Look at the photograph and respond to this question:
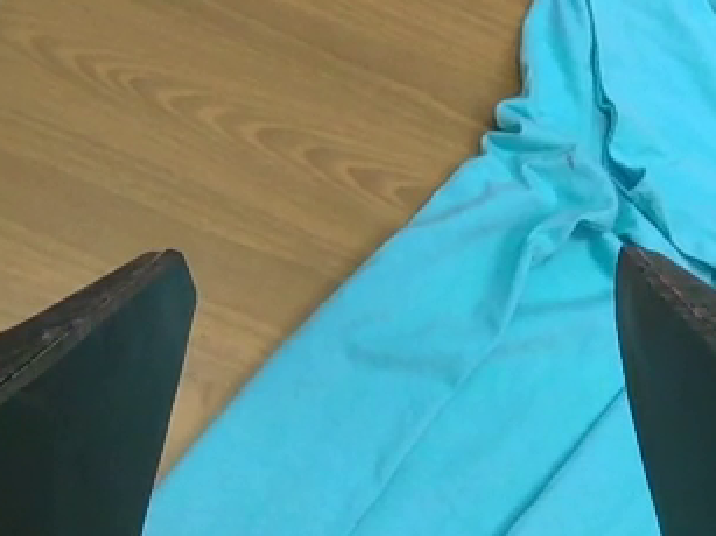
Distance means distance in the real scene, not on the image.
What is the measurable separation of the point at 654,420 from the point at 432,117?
14.80 inches

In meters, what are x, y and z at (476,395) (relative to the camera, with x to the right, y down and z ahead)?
(0.059, 0.061, 0.451)

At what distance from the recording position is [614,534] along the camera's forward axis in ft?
1.456

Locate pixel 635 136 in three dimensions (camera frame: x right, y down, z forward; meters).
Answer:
(0.157, -0.074, 0.499)

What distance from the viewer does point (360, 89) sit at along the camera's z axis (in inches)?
19.03

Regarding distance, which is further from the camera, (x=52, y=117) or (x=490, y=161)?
(x=490, y=161)

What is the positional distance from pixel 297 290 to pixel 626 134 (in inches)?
8.08

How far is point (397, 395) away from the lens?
44.0 cm

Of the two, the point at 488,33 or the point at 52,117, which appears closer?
the point at 52,117

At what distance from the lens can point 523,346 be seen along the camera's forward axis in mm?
463

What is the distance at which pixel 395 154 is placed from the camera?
1.566 ft

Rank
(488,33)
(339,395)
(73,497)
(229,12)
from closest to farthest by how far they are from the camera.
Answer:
1. (73,497)
2. (339,395)
3. (229,12)
4. (488,33)

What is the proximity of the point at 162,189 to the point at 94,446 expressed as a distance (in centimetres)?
33.8

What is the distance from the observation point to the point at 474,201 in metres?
0.470

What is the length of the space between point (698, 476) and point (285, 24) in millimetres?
416

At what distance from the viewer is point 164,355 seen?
145 mm

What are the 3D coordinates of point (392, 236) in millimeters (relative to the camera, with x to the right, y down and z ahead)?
(18, -16, 463)

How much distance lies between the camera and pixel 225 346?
0.429 meters

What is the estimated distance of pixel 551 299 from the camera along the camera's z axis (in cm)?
47.1

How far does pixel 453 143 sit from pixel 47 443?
1.322ft

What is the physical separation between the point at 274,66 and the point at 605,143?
0.187 meters

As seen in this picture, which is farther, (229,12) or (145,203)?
(229,12)

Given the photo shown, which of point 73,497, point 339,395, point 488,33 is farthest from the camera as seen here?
point 488,33
